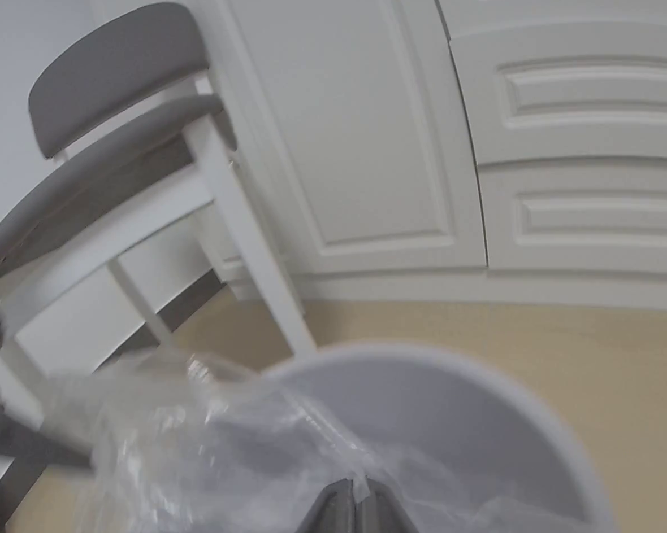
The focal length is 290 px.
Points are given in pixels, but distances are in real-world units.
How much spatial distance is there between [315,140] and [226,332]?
565 mm

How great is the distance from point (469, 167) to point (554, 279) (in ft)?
0.796

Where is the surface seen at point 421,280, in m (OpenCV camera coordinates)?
(0.179, 0.024, 0.582)

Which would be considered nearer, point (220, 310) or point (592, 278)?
point (592, 278)

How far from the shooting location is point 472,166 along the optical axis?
423 millimetres

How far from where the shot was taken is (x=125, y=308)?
865 millimetres

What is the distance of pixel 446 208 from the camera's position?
0.478m

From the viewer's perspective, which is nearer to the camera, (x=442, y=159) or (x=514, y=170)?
(x=514, y=170)

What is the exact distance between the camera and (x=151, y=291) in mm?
940

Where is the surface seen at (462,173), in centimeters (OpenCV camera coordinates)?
(19.8, -15.1, 43.6)

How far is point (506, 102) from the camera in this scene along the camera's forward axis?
34.8cm

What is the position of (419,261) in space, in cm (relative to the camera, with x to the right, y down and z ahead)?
(16.6, -1.4, 55.5)

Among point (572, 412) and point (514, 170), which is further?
point (514, 170)

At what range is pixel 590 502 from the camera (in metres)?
0.053

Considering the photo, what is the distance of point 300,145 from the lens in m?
0.555

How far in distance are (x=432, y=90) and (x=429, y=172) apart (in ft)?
0.417

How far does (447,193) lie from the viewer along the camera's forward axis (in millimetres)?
465

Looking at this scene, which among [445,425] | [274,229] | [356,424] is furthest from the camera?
[274,229]

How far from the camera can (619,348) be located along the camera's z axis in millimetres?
313

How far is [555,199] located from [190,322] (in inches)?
42.93

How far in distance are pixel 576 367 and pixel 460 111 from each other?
407 millimetres

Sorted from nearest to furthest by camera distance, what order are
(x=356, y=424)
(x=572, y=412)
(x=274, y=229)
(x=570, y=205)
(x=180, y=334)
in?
(x=356, y=424)
(x=572, y=412)
(x=570, y=205)
(x=274, y=229)
(x=180, y=334)

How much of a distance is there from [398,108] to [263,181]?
13.03 inches
